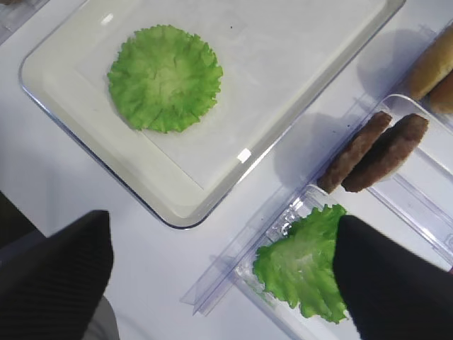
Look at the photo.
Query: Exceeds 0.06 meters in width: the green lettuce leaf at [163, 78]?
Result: yes
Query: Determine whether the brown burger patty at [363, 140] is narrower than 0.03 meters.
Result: yes
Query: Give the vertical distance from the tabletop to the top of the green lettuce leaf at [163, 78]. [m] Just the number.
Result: 0.03
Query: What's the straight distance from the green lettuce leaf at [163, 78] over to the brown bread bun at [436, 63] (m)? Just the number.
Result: 0.26
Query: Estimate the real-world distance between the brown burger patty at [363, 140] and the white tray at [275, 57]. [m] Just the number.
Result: 0.16
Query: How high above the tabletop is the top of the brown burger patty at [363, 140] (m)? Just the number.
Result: 0.10
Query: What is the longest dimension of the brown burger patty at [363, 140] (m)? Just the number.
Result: 0.08
